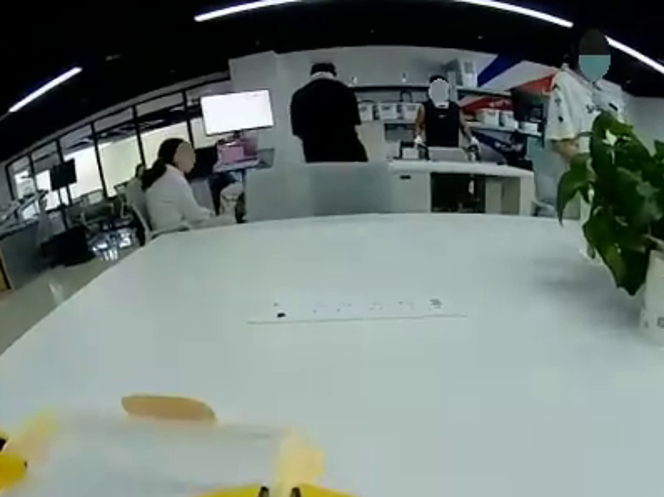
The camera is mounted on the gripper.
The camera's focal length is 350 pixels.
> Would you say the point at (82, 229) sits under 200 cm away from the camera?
No
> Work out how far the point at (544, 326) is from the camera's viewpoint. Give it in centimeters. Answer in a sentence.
The point at (544, 326) sits 38.7 cm from the camera.
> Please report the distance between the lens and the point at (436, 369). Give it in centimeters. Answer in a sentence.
The depth of the point at (436, 369) is 32.6 cm.
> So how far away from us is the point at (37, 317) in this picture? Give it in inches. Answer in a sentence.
The point at (37, 317) sits 82.7 in from the camera.
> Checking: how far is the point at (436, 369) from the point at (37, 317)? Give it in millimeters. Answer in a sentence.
The segment joining the point at (436, 369) and the point at (37, 317) has a length of 3095 mm.
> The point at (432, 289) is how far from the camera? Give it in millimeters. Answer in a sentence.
The camera is separated from the point at (432, 289) by 507 mm.
